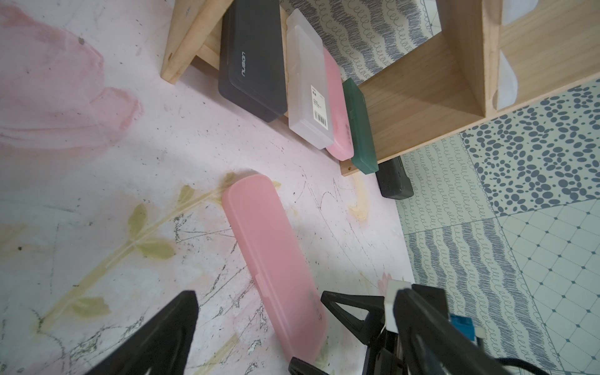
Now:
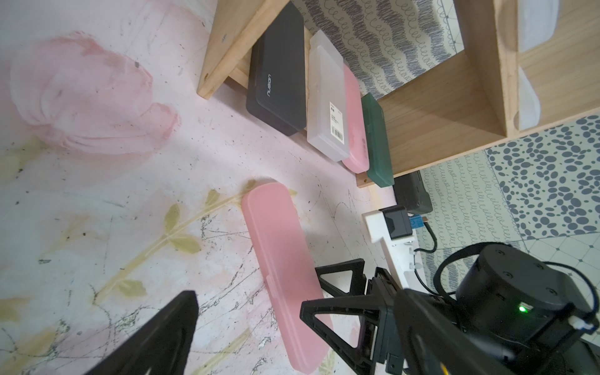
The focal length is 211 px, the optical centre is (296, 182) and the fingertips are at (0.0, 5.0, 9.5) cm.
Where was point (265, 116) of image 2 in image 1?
[241, 99]
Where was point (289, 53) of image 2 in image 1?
[264, 30]
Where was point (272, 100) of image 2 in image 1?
[248, 82]
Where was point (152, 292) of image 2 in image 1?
[117, 309]
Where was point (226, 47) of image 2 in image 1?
[191, 20]
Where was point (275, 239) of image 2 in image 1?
[261, 234]
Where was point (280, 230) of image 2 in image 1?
[266, 225]
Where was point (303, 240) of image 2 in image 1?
[292, 234]
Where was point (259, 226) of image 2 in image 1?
[243, 222]
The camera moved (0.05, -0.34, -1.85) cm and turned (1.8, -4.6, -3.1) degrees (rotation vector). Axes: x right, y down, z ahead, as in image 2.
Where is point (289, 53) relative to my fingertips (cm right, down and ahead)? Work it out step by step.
Match in image 1: (264, 30)
Lens distortion: small
Corrected for the turn = (264, 30) rotated by (-1.8, 4.6, 3.1) degrees = (289, 40)
Shift in y = 40 - 53 = -13 px
Pixels from centre = 40 - 182 = -142 px
Depth = (focal length * move down - pixels from centre * move ahead) / shift = (211 * (-0.34) - (-142) * (-1.85)) / (-13) = (-71.74 - 262.7) / (-13) = -334.44 / (-13) = 25.7 cm
Right of the camera: about -0.8 cm
Down from the camera: about -14.7 cm
Offset = (right, down, depth) - fingertips = (-0.8, -14.7, 25.7) - (0.0, 5.0, 9.5) = (-0.8, -19.7, 16.2) cm
Between the fingers? no
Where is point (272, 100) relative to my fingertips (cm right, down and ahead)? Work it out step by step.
Match in image 1: (248, 82)
Lens distortion: small
Corrected for the turn = (248, 82) rotated by (-1.8, 4.6, 3.1) degrees = (271, 89)
Shift in y = 89 - 100 = -11 px
Pixels from centre = 89 - 182 = -93 px
Depth = (focal length * move down - pixels from centre * move ahead) / shift = (211 * (-0.34) - (-93) * (-1.85)) / (-11) = (-71.74 - 172.05) / (-11) = -243.79 / (-11) = 22.2 cm
Right of the camera: about -2.5 cm
Down from the camera: about -8.0 cm
Offset = (right, down, depth) - fingertips = (-2.5, -8.0, 22.2) - (0.0, 5.0, 9.5) = (-2.5, -13.0, 12.7) cm
Between the fingers? no
